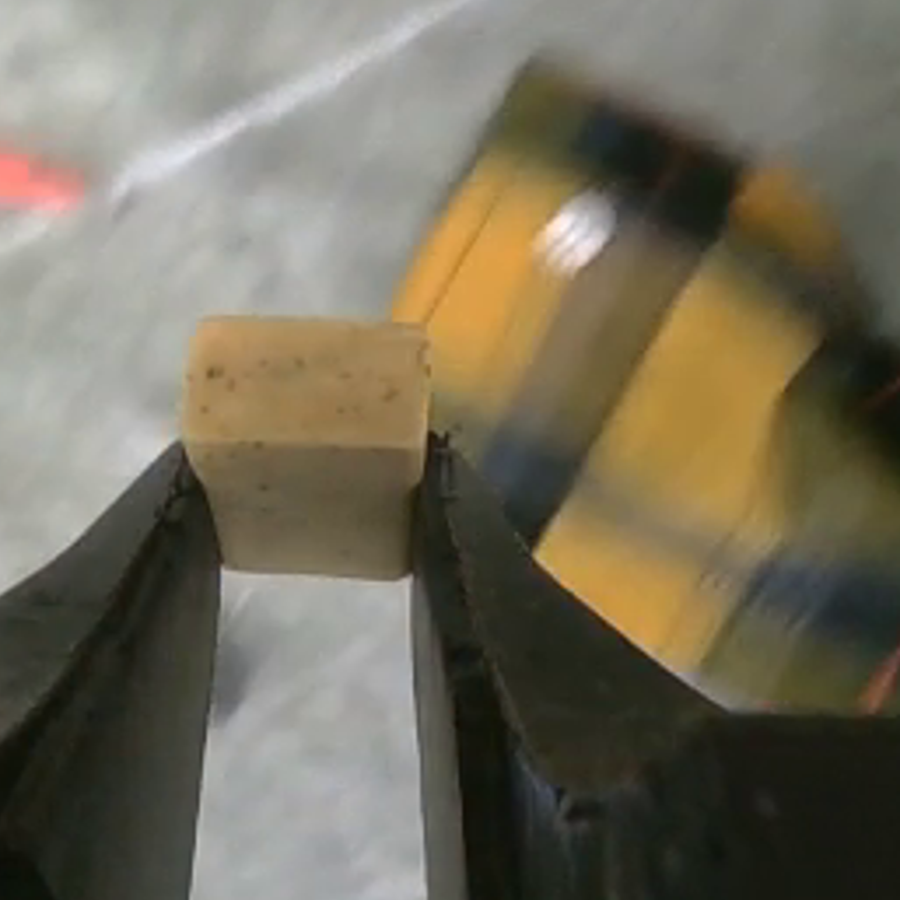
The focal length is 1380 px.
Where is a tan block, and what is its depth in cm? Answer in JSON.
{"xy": [302, 411], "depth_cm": 12.7}
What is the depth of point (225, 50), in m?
0.284
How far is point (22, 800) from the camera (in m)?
0.066
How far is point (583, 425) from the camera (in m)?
0.313
